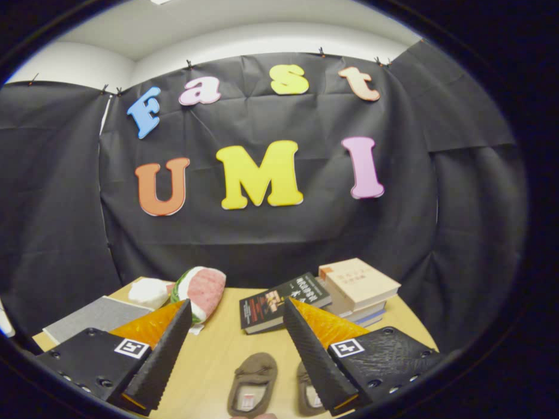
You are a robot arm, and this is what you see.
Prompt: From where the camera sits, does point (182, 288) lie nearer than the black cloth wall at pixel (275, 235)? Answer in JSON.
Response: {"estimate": true}

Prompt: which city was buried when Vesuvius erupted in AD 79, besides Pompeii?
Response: Herculaneum

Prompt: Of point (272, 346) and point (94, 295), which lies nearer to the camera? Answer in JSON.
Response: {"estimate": "point (272, 346)"}

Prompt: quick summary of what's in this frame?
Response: An open two-jaw gripper over a light wood table with shoes, books and a watermelon-patterned soft item, in front of a black cloth backdrop with colorful letters spelling "Fast UMI".

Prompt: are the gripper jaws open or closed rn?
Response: open

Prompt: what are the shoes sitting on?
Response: a light wooden tabletop

